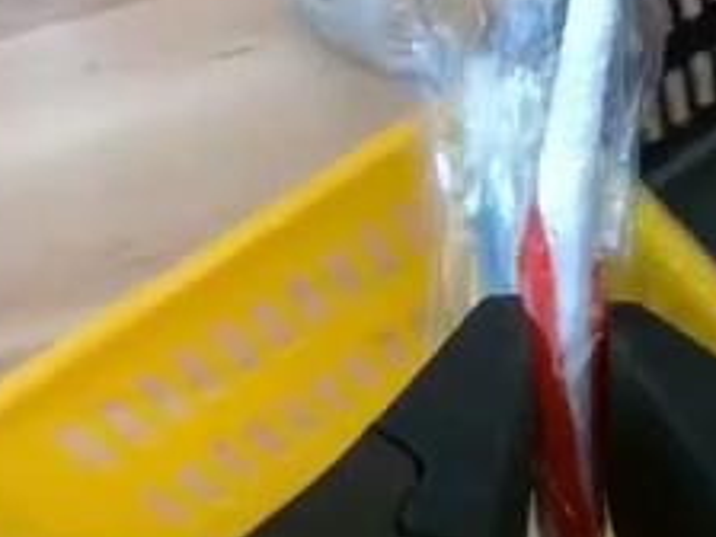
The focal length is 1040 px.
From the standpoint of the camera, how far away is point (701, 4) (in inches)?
7.31

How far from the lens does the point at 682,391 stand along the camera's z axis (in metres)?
0.08

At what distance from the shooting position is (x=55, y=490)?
175 mm

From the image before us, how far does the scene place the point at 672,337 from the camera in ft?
0.30

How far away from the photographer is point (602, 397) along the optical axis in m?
0.10

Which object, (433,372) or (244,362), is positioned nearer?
(433,372)

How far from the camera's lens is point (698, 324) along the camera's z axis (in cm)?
14.0

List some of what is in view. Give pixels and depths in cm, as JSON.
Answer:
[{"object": "yellow basket", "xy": [209, 391], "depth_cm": 17.8}]

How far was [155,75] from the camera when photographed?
263 mm

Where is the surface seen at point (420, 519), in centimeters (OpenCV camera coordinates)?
(0.4, 1.5, 6.4)

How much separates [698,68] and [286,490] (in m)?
0.11

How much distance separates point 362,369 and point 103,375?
45mm

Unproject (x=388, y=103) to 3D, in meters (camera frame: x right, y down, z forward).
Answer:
(0.007, -0.038, 0.238)

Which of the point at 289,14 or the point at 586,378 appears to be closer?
the point at 586,378

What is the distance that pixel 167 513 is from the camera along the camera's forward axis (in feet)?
0.61

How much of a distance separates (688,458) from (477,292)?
46 millimetres

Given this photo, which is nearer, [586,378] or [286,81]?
[586,378]

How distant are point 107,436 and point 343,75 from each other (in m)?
0.11
